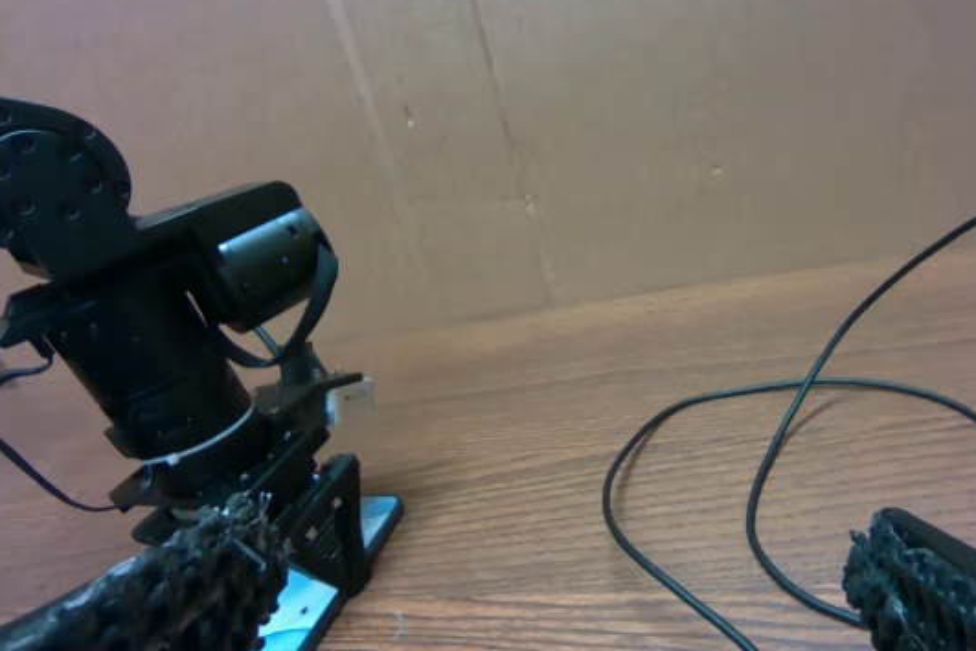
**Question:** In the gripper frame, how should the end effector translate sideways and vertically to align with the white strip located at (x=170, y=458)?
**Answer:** 19.8 centimetres to the left / 10.9 centimetres down

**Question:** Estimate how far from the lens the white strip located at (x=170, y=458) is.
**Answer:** 28.5 centimetres

